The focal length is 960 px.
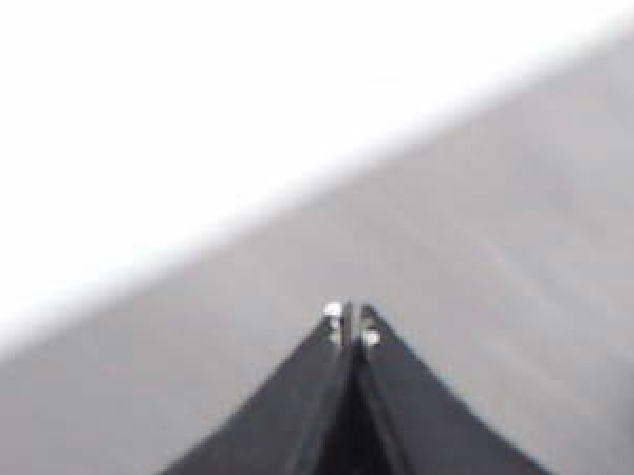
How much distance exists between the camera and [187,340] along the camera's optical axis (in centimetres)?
82.4

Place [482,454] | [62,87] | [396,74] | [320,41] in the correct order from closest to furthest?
[482,454], [62,87], [320,41], [396,74]

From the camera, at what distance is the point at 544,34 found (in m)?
1.07

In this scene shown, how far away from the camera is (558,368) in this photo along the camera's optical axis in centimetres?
73.3

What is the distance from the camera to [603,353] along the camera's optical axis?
737 millimetres

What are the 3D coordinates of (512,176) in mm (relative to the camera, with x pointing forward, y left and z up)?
(934, -192, 60)

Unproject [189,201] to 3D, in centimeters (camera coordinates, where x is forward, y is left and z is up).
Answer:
(90.1, 11.9, 3.4)

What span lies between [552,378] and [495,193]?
0.24 meters

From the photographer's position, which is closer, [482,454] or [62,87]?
[482,454]

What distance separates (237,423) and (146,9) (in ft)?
2.39

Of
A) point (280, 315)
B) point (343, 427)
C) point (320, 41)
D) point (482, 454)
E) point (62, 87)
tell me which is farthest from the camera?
point (320, 41)

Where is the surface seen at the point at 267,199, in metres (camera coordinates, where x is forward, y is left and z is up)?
(0.955, 0.049, 0.038)

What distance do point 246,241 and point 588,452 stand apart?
15.15 inches

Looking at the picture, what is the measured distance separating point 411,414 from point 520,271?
0.74 metres

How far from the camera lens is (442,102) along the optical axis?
1.03m

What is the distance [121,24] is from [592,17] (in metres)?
0.59

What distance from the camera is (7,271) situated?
0.83 m

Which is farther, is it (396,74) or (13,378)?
(396,74)

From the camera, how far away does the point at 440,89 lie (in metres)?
1.02

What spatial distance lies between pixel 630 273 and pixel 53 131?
1.613ft

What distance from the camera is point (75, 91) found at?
0.79 metres

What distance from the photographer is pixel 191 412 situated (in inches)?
29.74

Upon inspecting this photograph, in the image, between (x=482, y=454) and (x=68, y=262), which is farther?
(x=68, y=262)
